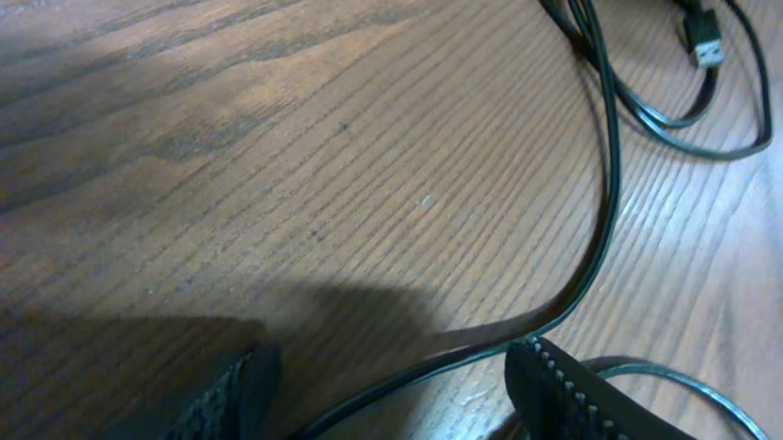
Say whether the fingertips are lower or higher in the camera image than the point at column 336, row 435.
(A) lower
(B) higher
B

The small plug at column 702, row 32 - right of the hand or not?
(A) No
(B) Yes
B

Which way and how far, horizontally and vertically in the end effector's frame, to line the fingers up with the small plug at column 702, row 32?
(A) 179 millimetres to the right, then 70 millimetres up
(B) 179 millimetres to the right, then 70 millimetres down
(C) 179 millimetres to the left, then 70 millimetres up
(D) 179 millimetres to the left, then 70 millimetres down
A

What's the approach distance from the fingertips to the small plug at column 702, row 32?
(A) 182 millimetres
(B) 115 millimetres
A

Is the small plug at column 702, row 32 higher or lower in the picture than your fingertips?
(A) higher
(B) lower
A

